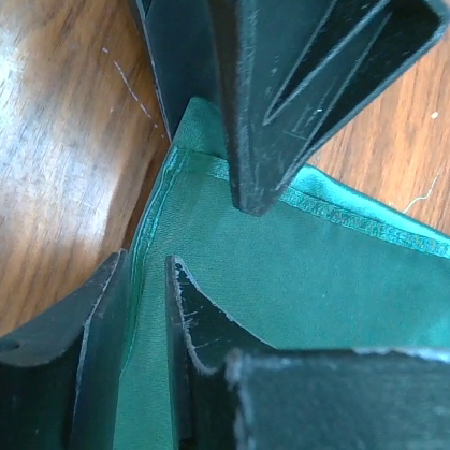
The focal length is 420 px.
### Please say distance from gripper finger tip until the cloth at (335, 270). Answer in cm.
11.7

